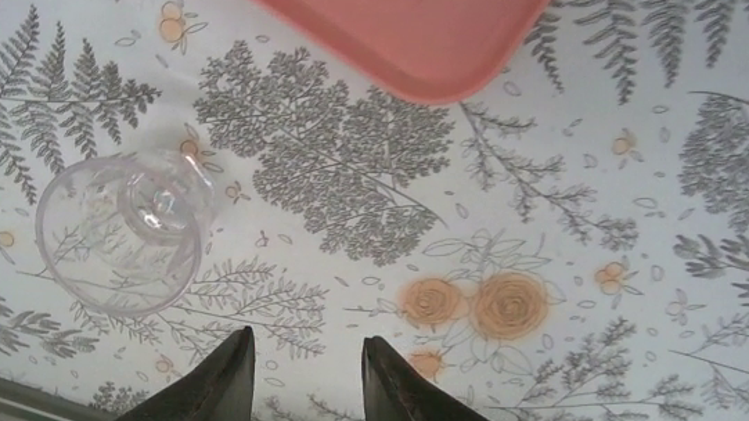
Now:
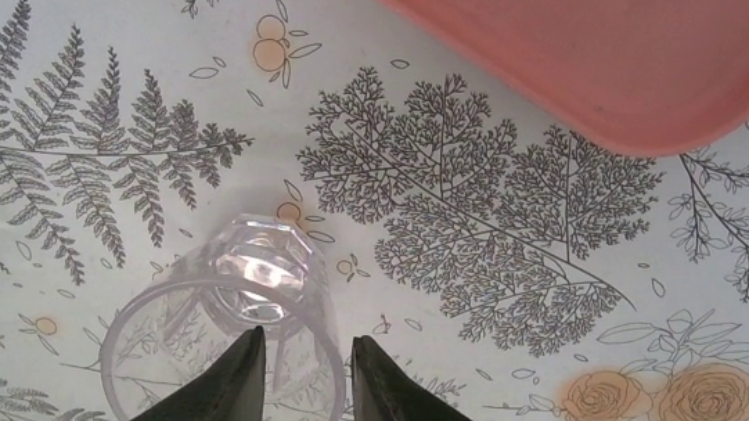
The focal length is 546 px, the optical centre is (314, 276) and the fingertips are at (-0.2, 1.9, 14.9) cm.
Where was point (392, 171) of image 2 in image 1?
[262, 117]
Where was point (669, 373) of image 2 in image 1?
[479, 280]
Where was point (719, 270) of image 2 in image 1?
[503, 197]
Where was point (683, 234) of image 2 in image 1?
[473, 169]
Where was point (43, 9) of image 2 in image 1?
out of view
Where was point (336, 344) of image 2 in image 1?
[228, 254]
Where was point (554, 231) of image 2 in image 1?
[382, 165]
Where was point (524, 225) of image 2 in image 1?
[359, 160]
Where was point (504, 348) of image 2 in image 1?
[355, 259]
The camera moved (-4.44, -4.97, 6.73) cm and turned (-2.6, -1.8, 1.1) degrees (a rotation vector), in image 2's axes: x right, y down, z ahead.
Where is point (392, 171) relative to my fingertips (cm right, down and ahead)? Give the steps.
Match in image 1: (262, 117)
Lens distortion: small
Corrected for the turn = (262, 117) rotated by (2.6, 1.8, -1.1) degrees = (275, 91)
Shift in x = 275 - 392 = -117 px
Pixels from centre = 275 - 314 = -39 px
Depth = (focal length * move right - pixels from centre * move ahead) / shift = (546 * (-4.44) - (-39) * 6.73) / (-117) = (-2424.24 - (-262.47)) / (-117) = -2161.77 / (-117) = 18.5 cm
Right of the camera = (x - centre x) * depth / focal length = (392 - 314) * 18.5 / 546 = 2.6 cm
Down from the camera = (y - centre y) * depth / focal length = (171 - 276) * 18.5 / 546 = -3.6 cm
Offset = (right, down, depth) - fingertips = (2.6, -3.6, 18.5) - (-0.2, 1.9, 14.9) = (2.8, -5.5, 3.6) cm
Between the fingers? no
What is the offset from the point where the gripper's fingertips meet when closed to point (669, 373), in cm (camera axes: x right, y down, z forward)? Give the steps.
Match in image 1: (479, 280)
Lens distortion: small
Corrected for the turn = (479, 280) rotated by (2.6, 1.8, -1.1) degrees = (498, 252)
Shift in x = 498 - 669 = -171 px
Pixels from centre = 498 - 314 = 184 px
Depth = (focal length * move right - pixels from centre * move ahead) / shift = (546 * (-4.44) - 184 * 6.73) / (-171) = (-2424.24 - 1238.32) / (-171) = -3662.56 / (-171) = 21.4 cm
Right of the camera: about 14.1 cm
Down from the camera: about 3.8 cm
Offset = (right, down, depth) - fingertips = (14.1, 3.8, 21.4) - (-0.2, 1.9, 14.9) = (14.3, 1.9, 6.5) cm
Between the fingers? no
